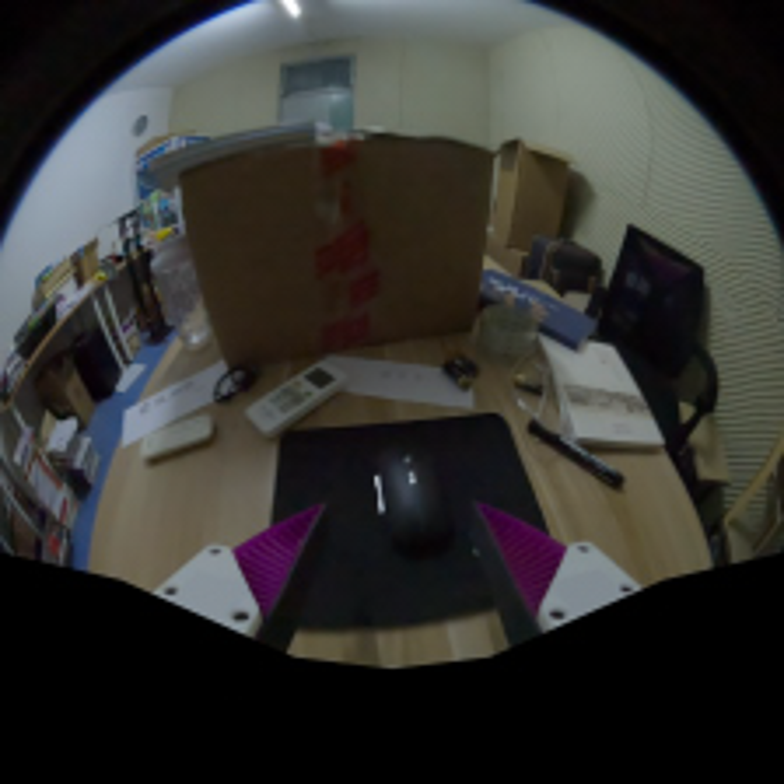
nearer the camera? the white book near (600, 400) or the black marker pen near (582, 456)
The closer one is the black marker pen.
